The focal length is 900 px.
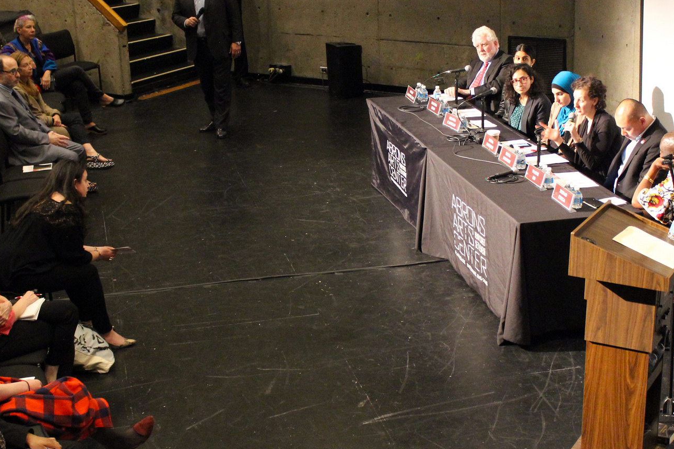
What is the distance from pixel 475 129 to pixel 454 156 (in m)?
0.53

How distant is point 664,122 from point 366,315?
3806mm

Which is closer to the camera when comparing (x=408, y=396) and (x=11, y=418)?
(x=11, y=418)

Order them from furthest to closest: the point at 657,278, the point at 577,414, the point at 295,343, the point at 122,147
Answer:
the point at 122,147 → the point at 295,343 → the point at 577,414 → the point at 657,278

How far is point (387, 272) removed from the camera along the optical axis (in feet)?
18.2

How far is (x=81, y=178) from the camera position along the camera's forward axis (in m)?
4.54

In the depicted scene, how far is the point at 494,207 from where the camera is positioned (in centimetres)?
467

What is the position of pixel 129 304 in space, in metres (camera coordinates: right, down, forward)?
(-1.19, 0.46, 5.25)

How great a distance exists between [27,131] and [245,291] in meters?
2.34

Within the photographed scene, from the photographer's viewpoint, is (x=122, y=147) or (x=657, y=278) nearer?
(x=657, y=278)

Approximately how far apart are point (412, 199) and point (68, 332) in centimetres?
275

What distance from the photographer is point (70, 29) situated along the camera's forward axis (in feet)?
34.0

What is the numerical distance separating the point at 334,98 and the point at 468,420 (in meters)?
6.69

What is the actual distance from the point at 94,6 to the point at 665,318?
8.22 meters

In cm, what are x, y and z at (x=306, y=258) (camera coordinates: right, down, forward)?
(-19, 22, 578)

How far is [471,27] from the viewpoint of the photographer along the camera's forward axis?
9.54 metres

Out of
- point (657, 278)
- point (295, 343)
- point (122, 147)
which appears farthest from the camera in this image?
point (122, 147)

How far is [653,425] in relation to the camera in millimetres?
3627

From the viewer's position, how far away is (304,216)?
6541mm

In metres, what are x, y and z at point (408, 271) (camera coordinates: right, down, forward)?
(0.44, 0.29, 5.53)

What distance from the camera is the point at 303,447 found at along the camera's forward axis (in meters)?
3.84

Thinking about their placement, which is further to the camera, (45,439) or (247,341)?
(247,341)

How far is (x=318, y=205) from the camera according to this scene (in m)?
6.75
